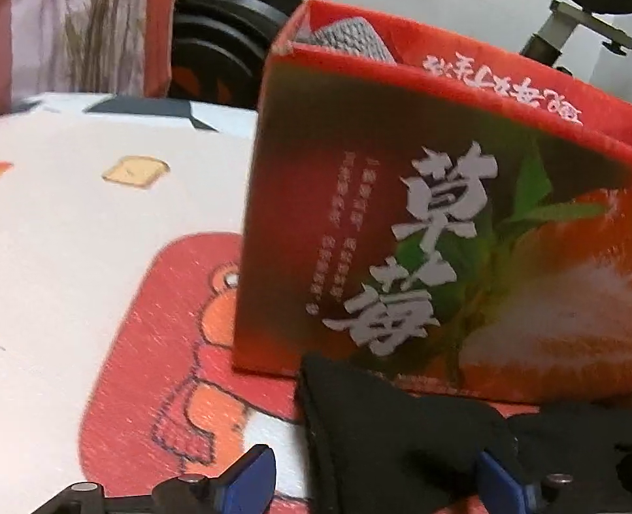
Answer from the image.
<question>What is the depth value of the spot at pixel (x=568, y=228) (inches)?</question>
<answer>around 6.0 inches</answer>
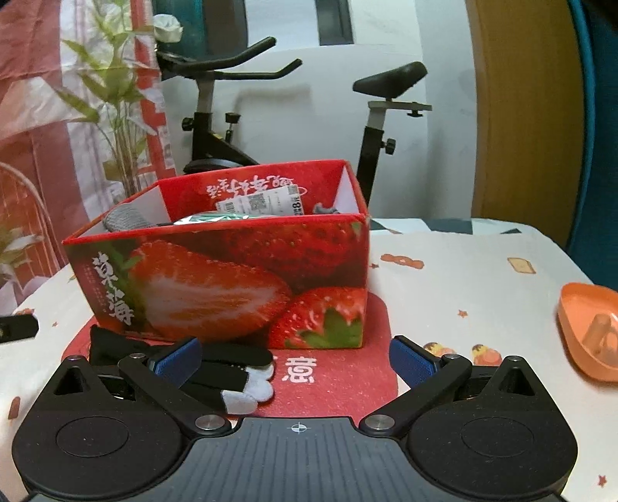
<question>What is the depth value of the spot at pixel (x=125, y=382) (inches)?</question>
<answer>around 2.9 inches</answer>
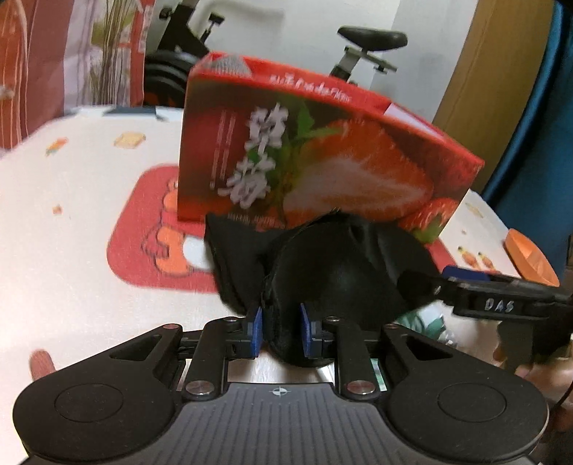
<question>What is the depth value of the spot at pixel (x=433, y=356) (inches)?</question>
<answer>around 2.9 inches</answer>
